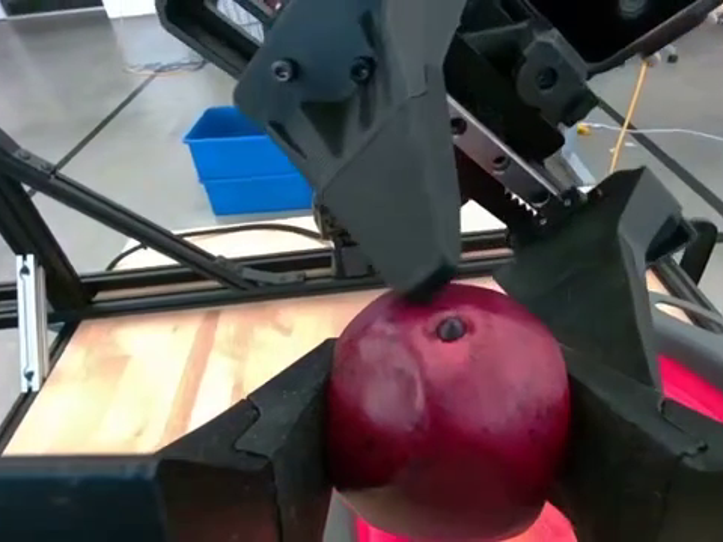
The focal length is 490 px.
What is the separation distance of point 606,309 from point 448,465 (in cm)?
7.6

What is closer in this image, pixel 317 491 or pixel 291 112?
pixel 317 491

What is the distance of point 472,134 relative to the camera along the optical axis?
0.477ft

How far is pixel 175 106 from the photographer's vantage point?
364.0cm

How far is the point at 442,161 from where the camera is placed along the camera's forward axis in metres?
0.084

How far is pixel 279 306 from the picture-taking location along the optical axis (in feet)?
1.990

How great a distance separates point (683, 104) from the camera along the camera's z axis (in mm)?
2939

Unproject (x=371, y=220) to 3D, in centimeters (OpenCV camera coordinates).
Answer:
(0.2, -0.9, 9.0)

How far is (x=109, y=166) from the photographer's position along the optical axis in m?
2.935

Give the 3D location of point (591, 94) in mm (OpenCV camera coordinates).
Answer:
(73, -56, 150)

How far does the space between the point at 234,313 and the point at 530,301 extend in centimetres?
50.7

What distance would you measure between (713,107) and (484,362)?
3.680m

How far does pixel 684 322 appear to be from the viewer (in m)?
0.232

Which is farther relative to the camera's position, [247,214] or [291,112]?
[247,214]

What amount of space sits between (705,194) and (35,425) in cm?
261.1

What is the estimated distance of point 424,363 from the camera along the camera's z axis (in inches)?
2.71

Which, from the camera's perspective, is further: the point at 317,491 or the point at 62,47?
the point at 62,47
